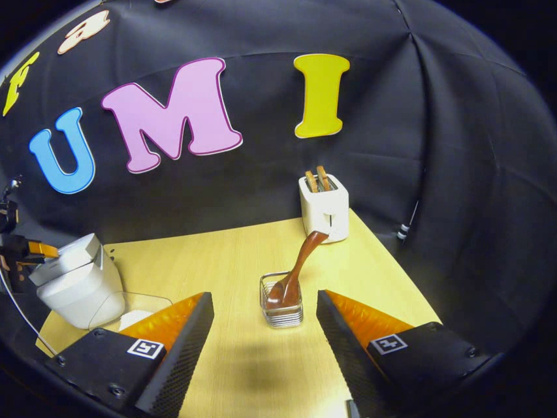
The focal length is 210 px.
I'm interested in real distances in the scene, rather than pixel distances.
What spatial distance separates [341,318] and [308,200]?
0.50 meters

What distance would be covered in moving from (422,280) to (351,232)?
40.7 cm

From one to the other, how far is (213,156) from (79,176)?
0.48m

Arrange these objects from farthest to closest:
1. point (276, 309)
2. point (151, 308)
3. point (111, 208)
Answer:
point (111, 208) > point (151, 308) > point (276, 309)

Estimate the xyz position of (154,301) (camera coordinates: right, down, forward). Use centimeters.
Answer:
(-31.4, 27.6, 42.7)

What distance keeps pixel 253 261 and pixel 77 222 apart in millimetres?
733

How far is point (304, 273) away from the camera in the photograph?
0.53 m

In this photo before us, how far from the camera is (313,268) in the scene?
53.6 cm

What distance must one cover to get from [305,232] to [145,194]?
1.813 ft

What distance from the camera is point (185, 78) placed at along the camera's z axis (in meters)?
0.39

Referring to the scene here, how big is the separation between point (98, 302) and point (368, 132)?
95.5cm

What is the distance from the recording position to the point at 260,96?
488 millimetres

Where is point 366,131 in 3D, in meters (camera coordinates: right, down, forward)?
(0.302, -0.290, 0.620)

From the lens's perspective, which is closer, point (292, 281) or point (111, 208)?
point (292, 281)

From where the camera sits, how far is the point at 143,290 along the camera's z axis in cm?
48.8

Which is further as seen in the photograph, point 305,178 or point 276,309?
point 305,178

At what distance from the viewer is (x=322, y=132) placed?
61.8 cm

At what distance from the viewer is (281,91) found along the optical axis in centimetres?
49.1

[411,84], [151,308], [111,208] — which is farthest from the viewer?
[111,208]

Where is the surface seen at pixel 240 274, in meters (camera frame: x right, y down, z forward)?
(-0.101, 0.205, 0.544)

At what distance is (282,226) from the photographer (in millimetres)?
753

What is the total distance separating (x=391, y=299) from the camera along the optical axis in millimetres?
387
